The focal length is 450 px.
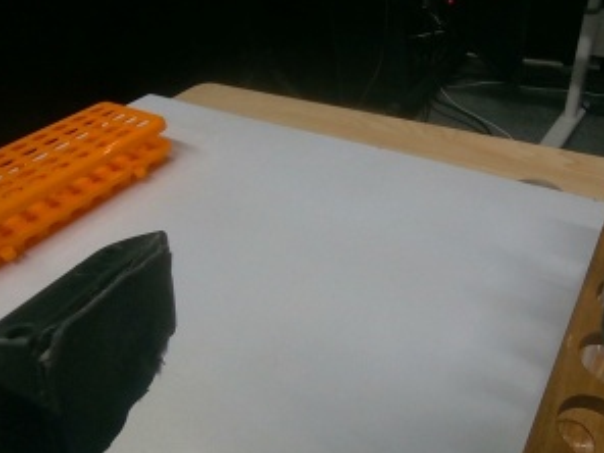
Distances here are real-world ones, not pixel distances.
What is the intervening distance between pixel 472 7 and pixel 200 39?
1.159 metres

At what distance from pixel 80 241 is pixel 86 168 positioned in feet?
0.228

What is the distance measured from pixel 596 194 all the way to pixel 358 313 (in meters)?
0.242

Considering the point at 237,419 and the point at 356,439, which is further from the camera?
the point at 237,419

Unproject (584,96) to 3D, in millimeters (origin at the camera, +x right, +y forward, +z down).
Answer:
(1125, 1658, -517)

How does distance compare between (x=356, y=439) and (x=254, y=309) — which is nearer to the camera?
(x=356, y=439)

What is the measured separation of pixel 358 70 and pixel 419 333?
1.454 meters

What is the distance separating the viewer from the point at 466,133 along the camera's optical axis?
47.3 centimetres

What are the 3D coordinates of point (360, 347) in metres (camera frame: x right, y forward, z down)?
(0.036, 0.270, 0.074)

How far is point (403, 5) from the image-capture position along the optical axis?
1.464 m

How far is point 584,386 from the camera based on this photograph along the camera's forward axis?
0.461 ft

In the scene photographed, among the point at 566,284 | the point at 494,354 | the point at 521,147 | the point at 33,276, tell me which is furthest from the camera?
the point at 521,147

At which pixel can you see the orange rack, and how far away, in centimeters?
(23, 198), 39.8 centimeters

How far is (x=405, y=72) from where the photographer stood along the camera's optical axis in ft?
5.288

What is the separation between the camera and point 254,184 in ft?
1.431

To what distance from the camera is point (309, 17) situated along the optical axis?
5.010ft

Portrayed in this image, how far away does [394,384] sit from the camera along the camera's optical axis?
247 millimetres

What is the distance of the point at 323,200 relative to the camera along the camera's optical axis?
39.4 cm
